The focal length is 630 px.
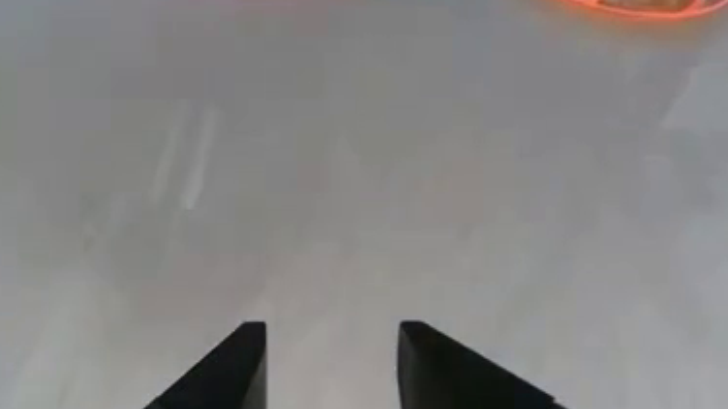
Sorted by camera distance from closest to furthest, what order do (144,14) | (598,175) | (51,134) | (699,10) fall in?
1. (51,134)
2. (598,175)
3. (144,14)
4. (699,10)

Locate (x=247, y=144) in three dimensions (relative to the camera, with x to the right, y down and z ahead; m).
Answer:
(-0.064, -0.033, 0.340)

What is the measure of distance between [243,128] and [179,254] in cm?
9.2

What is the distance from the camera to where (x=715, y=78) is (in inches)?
16.95

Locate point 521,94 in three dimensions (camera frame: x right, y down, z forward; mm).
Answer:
(92, -66, 397)

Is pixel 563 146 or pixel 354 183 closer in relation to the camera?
pixel 354 183

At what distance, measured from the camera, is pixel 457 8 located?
454 millimetres

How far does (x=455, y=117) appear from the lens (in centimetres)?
37.6

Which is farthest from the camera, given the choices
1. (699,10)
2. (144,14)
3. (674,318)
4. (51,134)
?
(699,10)

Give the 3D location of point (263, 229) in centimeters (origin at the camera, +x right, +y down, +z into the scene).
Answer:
(-5.0, 1.2, 30.1)

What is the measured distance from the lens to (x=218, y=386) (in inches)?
2.94

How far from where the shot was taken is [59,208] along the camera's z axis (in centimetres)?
29.3

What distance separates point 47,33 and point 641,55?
1.261 feet

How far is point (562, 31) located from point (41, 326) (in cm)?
37.2

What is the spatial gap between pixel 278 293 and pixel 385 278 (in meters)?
0.050

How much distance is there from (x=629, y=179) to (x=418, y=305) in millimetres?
148

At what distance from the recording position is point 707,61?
0.443 metres

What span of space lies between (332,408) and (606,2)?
1.189 ft

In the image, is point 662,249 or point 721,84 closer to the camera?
point 662,249

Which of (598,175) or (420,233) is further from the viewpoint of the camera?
(598,175)

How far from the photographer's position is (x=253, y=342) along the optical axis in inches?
3.66

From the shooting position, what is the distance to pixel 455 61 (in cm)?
41.3

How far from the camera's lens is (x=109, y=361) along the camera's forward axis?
0.244m
